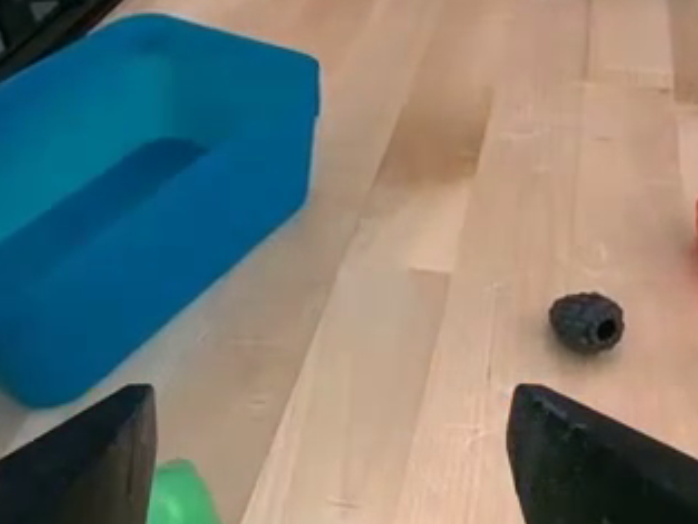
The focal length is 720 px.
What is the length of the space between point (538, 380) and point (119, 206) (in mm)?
215

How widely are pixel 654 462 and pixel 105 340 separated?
222mm

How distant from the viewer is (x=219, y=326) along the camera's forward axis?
29.3 centimetres

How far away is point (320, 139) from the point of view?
39.3cm

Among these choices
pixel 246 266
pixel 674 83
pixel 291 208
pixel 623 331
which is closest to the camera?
pixel 623 331

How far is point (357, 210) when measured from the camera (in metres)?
0.347

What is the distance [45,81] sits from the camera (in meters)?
0.334

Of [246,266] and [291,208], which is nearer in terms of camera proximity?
[246,266]

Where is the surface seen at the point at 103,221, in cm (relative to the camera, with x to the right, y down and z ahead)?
(-12.1, -2.0, 34.6)

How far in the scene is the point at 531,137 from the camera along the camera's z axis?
15.23 inches

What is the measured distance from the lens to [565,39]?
467mm

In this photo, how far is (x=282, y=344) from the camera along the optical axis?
28.4 cm

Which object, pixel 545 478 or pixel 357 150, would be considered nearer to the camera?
pixel 545 478

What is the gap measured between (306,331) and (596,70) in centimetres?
25.7

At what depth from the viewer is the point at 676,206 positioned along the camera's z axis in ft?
1.122

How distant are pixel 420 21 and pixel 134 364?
12.66 inches

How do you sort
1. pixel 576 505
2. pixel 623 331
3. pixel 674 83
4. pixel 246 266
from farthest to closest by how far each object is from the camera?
pixel 674 83
pixel 246 266
pixel 623 331
pixel 576 505

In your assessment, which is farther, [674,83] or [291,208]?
[674,83]

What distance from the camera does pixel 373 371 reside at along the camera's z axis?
27.4 cm

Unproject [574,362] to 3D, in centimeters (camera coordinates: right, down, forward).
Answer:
(8.2, 3.7, 27.5)

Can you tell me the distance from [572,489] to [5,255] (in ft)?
1.014

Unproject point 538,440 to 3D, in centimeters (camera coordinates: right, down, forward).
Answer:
(2.5, 2.4, 9.9)

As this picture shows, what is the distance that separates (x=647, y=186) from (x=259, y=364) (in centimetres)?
20.3
